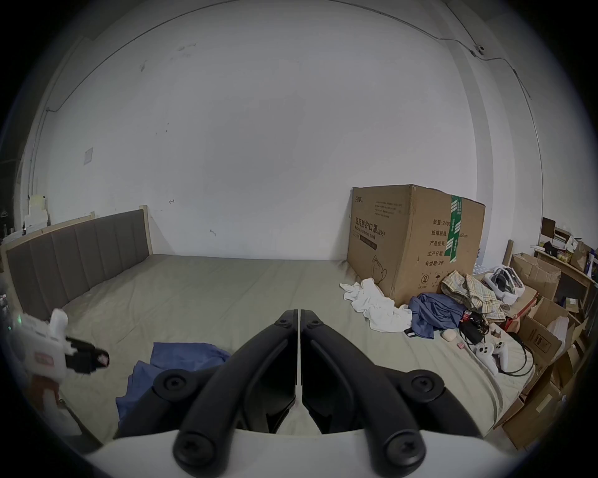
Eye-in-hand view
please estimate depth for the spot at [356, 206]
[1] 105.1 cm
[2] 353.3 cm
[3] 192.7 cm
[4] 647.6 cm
[1] 105.1 cm

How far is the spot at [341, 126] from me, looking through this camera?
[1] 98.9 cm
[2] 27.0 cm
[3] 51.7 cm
[1] 98.9 cm

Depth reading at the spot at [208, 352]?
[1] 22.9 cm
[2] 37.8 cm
[2] 37.8 cm

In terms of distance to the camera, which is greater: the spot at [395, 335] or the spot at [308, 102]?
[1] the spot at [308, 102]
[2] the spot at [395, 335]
[1] the spot at [308, 102]

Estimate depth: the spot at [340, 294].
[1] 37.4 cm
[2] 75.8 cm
[2] 75.8 cm

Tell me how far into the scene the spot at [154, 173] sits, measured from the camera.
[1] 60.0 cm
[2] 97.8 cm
[2] 97.8 cm

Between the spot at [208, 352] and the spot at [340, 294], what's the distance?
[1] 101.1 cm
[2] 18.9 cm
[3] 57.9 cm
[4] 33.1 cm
[3] 57.9 cm

